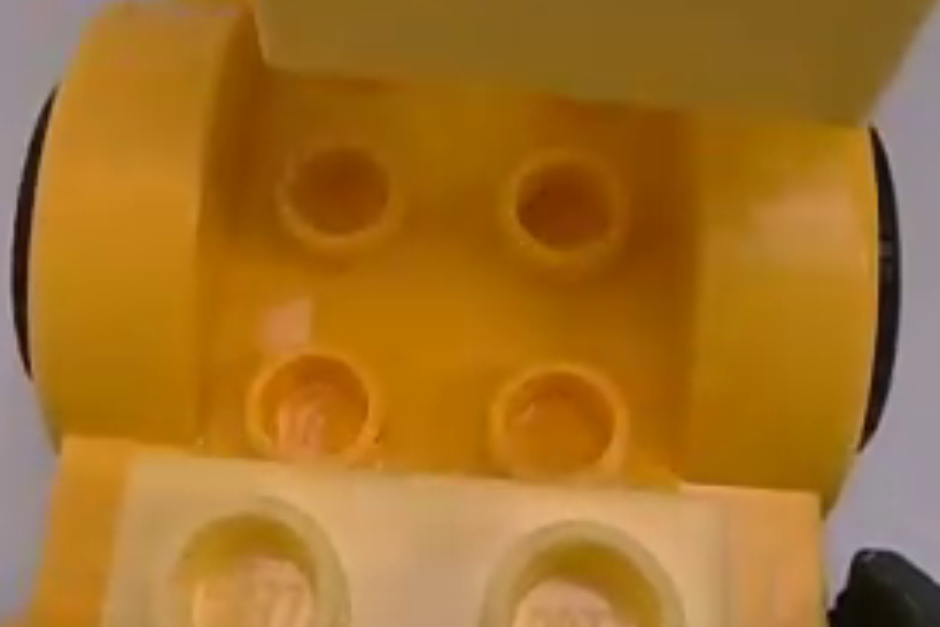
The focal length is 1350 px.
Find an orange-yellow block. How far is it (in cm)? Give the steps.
Position in the image: (290, 266)
Edges: (40, 191), (875, 285)
Apparent size = sqrt((875 - 40)**2 + (285 - 191)**2) = 840 px
Actual size ~ 5.4 cm
Depth = focal length * actual size / apparent size = 1350 * 5.4 / 840 = 8.7 cm
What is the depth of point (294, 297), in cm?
9.3
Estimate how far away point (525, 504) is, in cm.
7.0
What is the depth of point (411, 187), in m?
0.096
